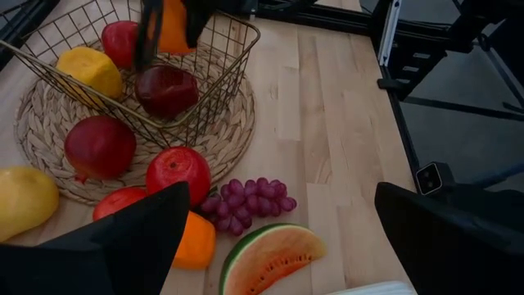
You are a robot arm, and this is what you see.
Prompt: In the approach direction, what's the distance between the fingertips and the watermelon slice seen at 282,246?
Response: That'd be 17.7 centimeters.

Prompt: Guess how far the red fruit seen at 178,165 is from the lens.
Response: 31.5 centimeters from the camera.

Prompt: State whether the red fruit seen at 178,165 appears left or right of the gripper.
Response: Pretty sure it's left.

